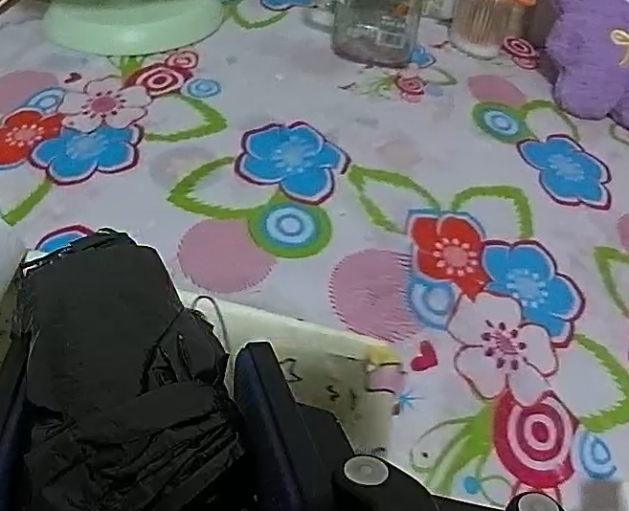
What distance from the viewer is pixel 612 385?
0.983 feet

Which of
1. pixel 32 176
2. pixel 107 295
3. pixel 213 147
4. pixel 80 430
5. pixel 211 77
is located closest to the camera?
pixel 80 430

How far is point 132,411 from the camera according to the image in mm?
93

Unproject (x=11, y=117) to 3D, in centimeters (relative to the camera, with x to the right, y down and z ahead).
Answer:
(-22.1, -10.3, 38.5)

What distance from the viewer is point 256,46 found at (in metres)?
0.496

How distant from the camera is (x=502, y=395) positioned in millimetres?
286

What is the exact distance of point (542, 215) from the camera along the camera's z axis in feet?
1.275

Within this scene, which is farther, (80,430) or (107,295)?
(107,295)

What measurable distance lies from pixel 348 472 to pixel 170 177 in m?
0.305

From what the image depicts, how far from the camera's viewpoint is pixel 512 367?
297mm

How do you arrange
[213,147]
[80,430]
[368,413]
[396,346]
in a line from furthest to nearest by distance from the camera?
[213,147]
[396,346]
[368,413]
[80,430]

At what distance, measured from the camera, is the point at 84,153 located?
1.203 ft

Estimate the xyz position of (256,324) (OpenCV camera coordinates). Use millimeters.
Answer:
(-17, 21, 175)

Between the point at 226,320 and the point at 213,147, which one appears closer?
the point at 226,320

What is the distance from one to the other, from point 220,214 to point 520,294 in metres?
0.186

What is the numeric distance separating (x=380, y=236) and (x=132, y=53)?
0.894 ft

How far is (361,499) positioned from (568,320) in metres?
0.287

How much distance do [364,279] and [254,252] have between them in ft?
0.208

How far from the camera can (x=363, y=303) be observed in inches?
12.38

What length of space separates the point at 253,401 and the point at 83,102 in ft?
1.221

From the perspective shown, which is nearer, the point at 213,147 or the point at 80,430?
the point at 80,430

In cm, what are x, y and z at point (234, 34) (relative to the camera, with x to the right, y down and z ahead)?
(-6.7, -20.0, 50.9)

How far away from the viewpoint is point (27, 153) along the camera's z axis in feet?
1.176
